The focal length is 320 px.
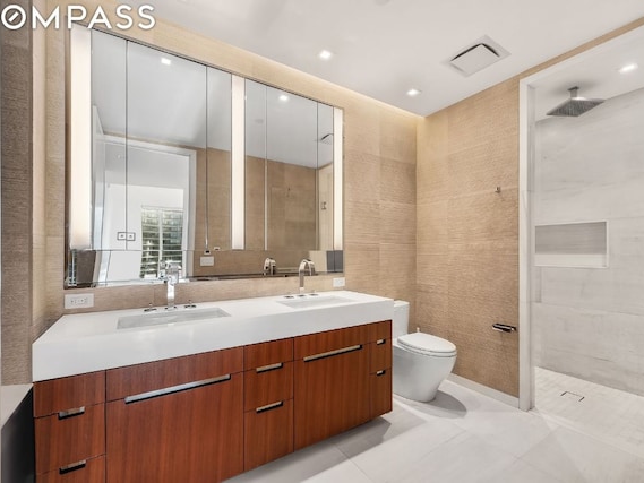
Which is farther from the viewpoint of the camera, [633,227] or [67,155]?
[633,227]

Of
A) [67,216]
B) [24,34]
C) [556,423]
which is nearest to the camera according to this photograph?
[24,34]

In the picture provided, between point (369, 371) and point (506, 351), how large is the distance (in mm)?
1151

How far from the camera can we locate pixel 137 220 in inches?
74.1

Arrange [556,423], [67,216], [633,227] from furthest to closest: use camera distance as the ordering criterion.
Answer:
[633,227] → [556,423] → [67,216]

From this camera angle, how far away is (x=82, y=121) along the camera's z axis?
5.70 ft

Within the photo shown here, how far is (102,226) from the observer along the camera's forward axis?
178cm

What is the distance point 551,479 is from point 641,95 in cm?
290

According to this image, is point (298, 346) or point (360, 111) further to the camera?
point (360, 111)

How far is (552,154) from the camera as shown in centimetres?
305

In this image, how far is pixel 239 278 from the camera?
2.20m

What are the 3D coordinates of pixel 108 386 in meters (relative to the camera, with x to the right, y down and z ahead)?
(-0.86, 0.59, 1.31)

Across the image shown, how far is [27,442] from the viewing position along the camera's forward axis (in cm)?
133

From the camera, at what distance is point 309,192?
257cm

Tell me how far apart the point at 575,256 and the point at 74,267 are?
3.86m

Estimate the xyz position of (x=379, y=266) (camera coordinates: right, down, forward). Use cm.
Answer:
(54, 23, 291)

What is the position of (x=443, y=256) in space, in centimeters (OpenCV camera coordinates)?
(113, 14, 291)

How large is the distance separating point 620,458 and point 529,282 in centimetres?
110

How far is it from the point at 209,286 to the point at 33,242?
0.91 m

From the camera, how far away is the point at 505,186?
244 cm

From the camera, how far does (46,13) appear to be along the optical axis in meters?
1.69

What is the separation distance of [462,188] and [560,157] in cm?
114
